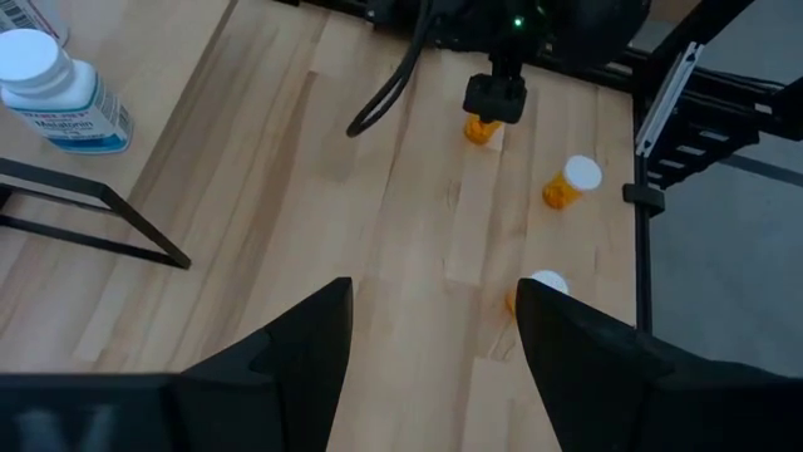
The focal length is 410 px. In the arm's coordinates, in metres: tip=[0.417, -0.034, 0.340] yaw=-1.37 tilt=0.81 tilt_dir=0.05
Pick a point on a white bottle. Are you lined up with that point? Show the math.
White bottle: at (57, 94)
Going straight down, the gripper lands at: (362, 392)
Gap right in the picture ≈ -0.211 m
Gap up in the picture ≈ 0.155 m
Picture right, in the arm's axes = (cos(yaw), sin(yaw)) = (cos(-1.37), sin(-1.37)) = (0.199, -0.980)
Picture up, in the arm's axes = (-sin(yaw), cos(yaw)) = (0.980, 0.199)
Move = gap right × picture right + gap up × picture up = -0.211 × (0.199, -0.980) + 0.155 × (0.980, 0.199) = (0.110, 0.238) m
Goal = tip + move = (0.417, -0.034) + (0.110, 0.238) = (0.527, 0.204) m
Length of the move = √(0.110² + 0.238²) = 0.262 m
Lined up (within 0.02 m)? 0.262 ≥ 0.02, so no
